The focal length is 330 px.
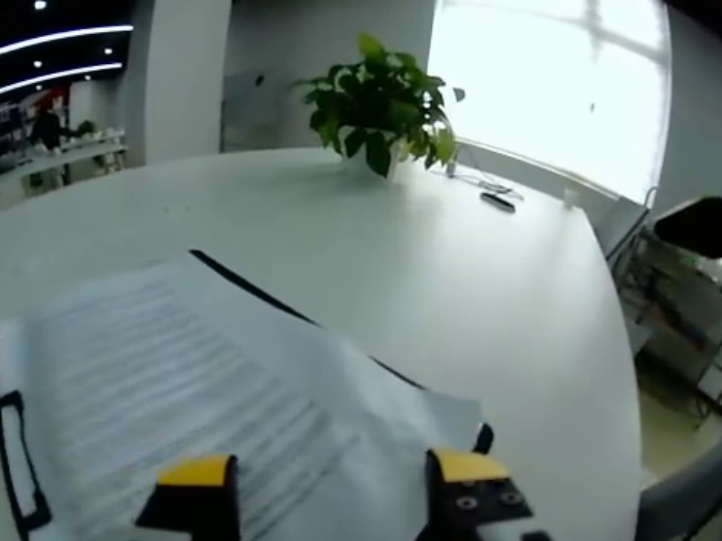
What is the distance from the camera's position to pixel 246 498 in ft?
0.323

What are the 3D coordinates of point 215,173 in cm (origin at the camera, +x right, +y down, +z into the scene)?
(-33.7, -23.7, 68.6)

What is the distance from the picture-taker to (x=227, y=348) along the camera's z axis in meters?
0.179

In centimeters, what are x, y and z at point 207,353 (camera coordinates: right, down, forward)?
(-9.1, 4.8, 17.2)

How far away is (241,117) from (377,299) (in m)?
3.491

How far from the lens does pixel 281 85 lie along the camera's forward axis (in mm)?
2722

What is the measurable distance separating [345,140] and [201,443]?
67.0 centimetres

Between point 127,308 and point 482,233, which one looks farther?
point 482,233

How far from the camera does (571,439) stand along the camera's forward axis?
0.515 feet

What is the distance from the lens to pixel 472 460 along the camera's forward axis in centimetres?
8.8

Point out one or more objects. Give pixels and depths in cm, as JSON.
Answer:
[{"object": "top page", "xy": [193, 383], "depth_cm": 14.8}]

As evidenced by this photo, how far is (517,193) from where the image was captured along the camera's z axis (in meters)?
1.122

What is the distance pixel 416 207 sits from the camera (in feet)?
1.930

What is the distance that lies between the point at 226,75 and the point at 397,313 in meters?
4.064

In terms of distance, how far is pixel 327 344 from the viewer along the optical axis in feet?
0.627

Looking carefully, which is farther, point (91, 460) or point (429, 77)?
point (429, 77)

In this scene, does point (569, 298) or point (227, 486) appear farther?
point (569, 298)

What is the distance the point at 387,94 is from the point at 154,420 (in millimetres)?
743
